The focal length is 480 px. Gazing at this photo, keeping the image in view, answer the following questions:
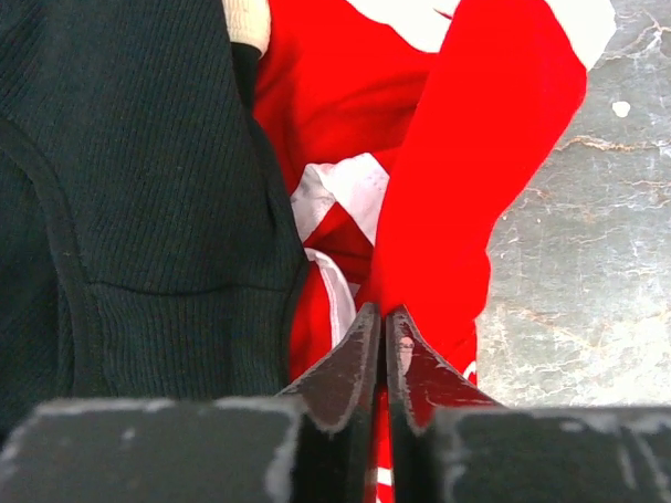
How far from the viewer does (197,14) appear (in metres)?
0.144

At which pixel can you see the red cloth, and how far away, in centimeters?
(444,174), 14.0 centimeters

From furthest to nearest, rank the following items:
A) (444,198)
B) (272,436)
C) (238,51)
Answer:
(238,51), (444,198), (272,436)

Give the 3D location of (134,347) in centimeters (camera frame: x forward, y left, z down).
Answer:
(14.6, 5.8, 2.8)

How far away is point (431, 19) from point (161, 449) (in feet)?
0.597

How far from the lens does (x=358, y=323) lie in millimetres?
120

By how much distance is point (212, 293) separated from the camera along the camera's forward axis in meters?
0.151

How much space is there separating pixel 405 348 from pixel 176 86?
0.332ft

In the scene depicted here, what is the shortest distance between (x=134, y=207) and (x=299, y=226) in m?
0.057

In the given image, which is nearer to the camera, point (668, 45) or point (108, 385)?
point (108, 385)

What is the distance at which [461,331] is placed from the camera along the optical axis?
180 millimetres

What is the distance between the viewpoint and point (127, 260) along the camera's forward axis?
0.472 feet

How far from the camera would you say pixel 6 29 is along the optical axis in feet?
0.534

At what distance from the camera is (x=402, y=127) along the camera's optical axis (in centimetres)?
18.3

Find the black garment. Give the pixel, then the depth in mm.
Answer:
(80, 196), 148 mm

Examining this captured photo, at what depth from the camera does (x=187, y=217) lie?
0.475ft

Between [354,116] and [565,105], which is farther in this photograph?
[354,116]

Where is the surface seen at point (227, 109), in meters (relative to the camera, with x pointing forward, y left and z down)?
(0.147, 0.032, -0.042)

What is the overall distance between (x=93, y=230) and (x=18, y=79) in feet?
0.189
